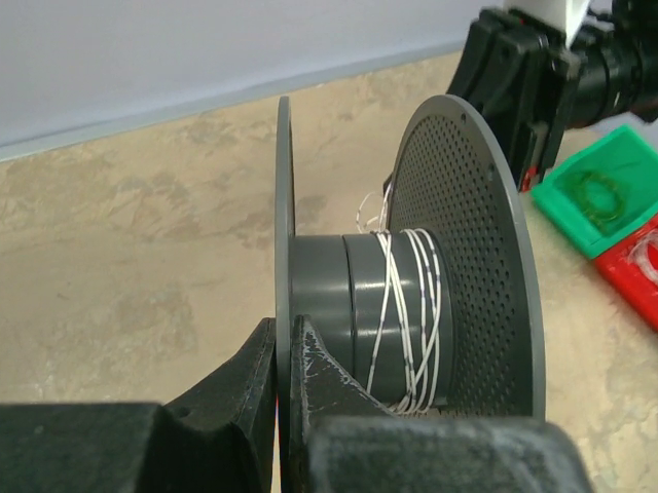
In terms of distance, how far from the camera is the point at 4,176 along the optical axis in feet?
1.584

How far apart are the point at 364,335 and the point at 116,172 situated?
1.523ft

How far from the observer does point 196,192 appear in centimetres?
52.9

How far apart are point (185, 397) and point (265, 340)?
3.7 cm

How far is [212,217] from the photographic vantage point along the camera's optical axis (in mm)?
519

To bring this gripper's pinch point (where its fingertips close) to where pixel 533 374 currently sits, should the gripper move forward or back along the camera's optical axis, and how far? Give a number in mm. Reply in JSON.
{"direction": "back", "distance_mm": 30}

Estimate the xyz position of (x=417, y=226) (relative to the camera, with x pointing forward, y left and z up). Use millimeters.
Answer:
(196, -39, 9)

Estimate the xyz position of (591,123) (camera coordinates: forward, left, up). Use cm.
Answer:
(29.0, -16.9, 7.9)

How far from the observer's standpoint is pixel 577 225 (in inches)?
23.33

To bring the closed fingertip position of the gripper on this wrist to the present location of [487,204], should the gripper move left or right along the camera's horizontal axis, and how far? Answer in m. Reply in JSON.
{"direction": "right", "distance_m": 0.065}

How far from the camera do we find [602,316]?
0.580 metres

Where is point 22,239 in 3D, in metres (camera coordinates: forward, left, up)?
(0.453, 0.327, 0.007)

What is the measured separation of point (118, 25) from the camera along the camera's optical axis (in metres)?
0.478

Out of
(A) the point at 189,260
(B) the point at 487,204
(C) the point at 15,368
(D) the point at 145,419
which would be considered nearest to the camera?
(D) the point at 145,419

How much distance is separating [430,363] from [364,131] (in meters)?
0.521

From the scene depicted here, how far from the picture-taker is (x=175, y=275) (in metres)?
0.475

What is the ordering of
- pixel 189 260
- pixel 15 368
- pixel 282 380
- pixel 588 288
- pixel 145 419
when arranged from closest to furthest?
pixel 145 419 < pixel 282 380 < pixel 15 368 < pixel 189 260 < pixel 588 288

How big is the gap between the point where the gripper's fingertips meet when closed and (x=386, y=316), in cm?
3.7

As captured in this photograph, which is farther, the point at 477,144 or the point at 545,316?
the point at 545,316

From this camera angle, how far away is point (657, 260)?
638 mm

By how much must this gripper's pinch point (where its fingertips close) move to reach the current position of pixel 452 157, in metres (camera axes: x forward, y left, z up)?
(0.021, -0.060, 0.060)

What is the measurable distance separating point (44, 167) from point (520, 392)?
1.817 feet

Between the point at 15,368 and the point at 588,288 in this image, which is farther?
the point at 588,288

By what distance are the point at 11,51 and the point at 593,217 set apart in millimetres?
764

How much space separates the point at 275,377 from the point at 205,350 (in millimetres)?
372

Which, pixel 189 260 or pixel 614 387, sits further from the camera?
pixel 614 387

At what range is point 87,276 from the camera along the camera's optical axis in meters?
0.452
